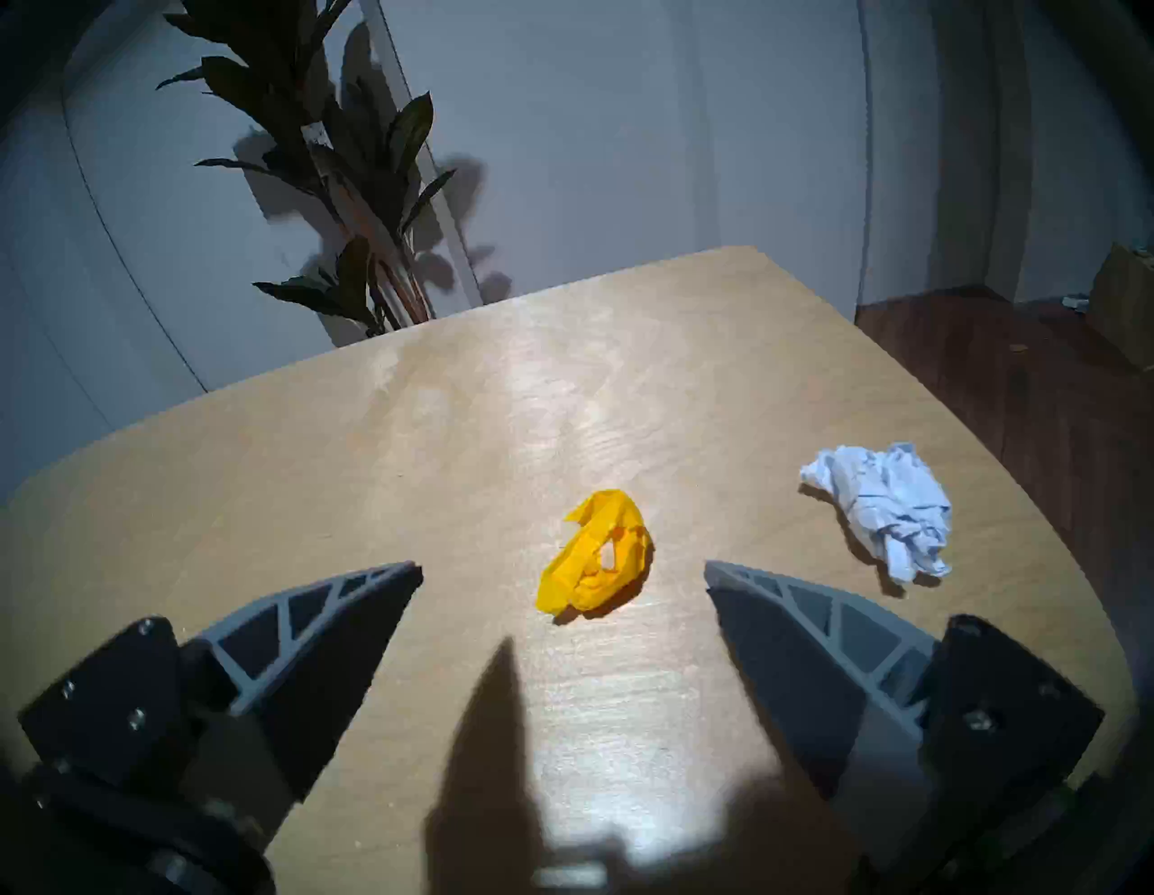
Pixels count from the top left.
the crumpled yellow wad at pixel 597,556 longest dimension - 45 mm.
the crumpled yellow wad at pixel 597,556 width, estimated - 31 mm.
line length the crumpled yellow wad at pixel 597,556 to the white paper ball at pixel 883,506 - 94 mm.
